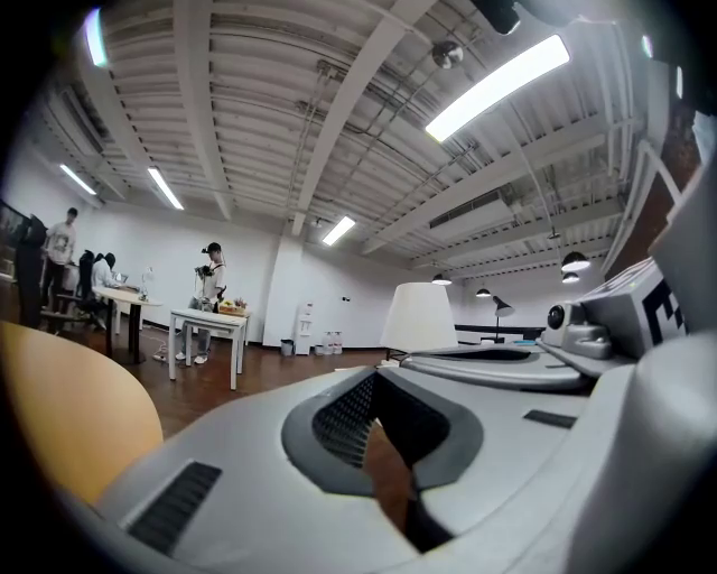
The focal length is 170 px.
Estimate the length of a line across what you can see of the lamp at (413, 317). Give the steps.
True size ≈ 16.0 cm
Edges: (388, 317), (452, 317)
Apparent size = 452 - 388 = 64 px
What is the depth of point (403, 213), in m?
2.99
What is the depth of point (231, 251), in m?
2.89
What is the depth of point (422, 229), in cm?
348.3
